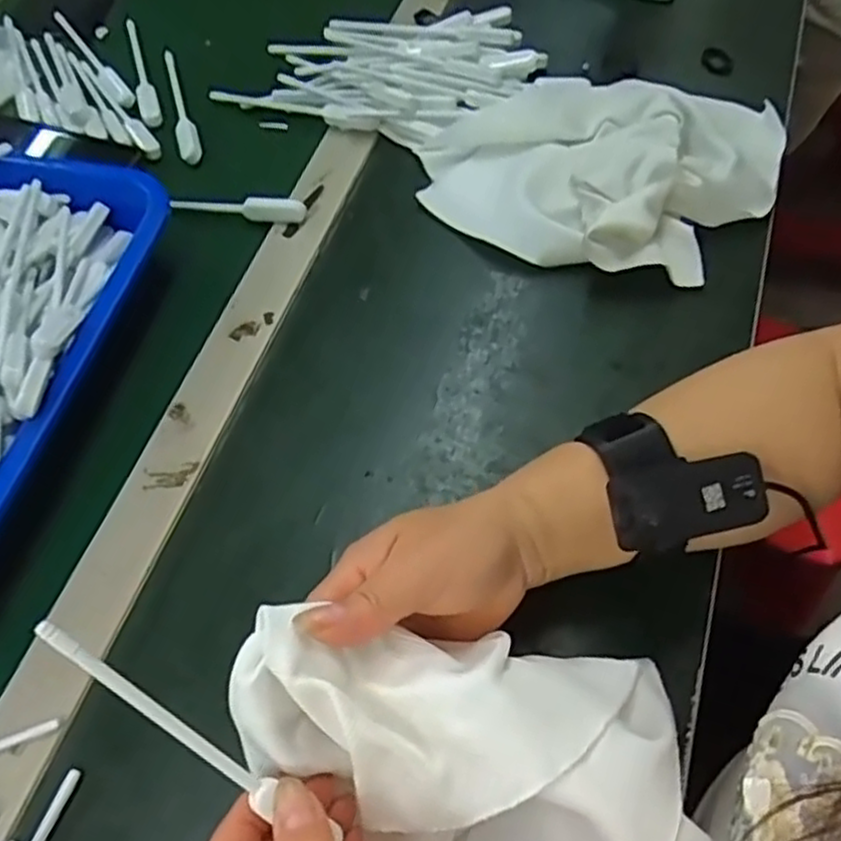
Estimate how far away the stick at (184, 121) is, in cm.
58.4
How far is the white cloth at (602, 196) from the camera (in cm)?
52.2
